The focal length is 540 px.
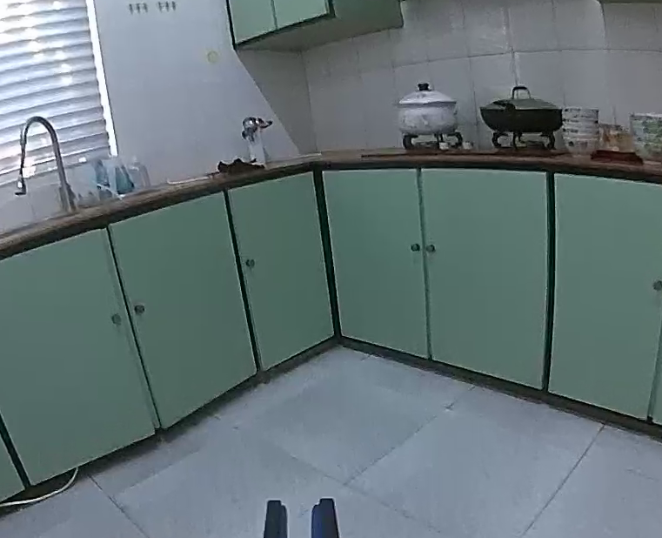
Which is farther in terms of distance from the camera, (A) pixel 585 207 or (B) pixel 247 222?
(B) pixel 247 222

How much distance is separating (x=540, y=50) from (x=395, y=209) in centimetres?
86.5

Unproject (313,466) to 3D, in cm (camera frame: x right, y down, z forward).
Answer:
(-4.7, 55.6, 144.2)

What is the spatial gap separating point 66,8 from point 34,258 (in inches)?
45.91

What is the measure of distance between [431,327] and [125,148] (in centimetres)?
138.8

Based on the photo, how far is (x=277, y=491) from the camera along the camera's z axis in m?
1.337

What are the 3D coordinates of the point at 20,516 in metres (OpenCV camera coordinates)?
(-0.930, 0.698, 1.267)

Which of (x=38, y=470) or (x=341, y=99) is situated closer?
(x=38, y=470)

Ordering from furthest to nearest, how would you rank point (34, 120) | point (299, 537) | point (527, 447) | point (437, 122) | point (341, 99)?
point (341, 99) > point (437, 122) > point (34, 120) > point (527, 447) > point (299, 537)

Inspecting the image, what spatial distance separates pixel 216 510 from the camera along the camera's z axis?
4.193 ft

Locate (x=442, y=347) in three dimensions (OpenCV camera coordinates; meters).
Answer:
(0.400, 0.273, 1.873)

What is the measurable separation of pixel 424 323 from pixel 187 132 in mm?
1283

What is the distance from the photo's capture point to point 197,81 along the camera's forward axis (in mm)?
2243

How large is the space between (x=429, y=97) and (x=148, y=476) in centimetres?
161.7

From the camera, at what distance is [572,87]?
5.819 ft

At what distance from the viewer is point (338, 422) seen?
1657 mm

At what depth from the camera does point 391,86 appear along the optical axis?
235.9cm

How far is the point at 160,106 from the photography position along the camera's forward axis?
213.0 cm

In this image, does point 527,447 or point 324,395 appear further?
point 324,395

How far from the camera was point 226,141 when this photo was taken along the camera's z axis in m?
2.370

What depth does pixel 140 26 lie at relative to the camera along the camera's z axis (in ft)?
6.628

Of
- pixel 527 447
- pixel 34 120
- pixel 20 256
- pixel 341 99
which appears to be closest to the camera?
pixel 20 256

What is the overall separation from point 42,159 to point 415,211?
4.444 feet
